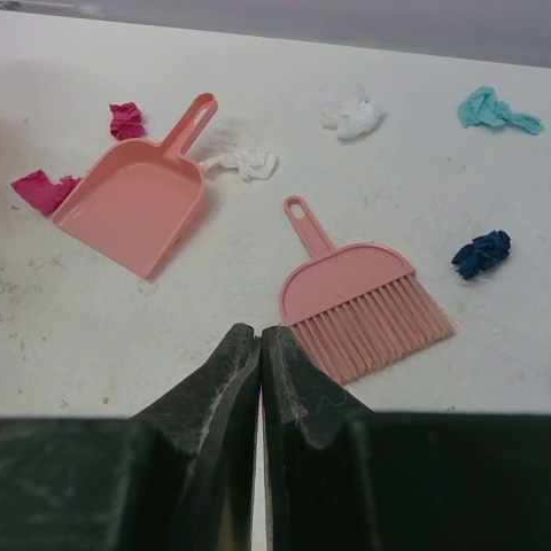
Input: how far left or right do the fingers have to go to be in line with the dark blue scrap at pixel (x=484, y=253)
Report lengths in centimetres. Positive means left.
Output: -18.3
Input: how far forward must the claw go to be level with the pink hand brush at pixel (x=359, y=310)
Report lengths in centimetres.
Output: 16.3
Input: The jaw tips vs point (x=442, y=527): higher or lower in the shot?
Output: Higher.
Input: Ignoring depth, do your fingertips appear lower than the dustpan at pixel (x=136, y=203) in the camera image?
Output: Yes.
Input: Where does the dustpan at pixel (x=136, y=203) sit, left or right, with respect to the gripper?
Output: left
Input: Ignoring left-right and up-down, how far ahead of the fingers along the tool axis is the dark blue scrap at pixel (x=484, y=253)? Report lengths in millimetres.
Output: 198
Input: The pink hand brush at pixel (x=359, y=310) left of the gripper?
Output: No.
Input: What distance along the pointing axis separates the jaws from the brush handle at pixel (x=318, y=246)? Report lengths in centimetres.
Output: 23.6
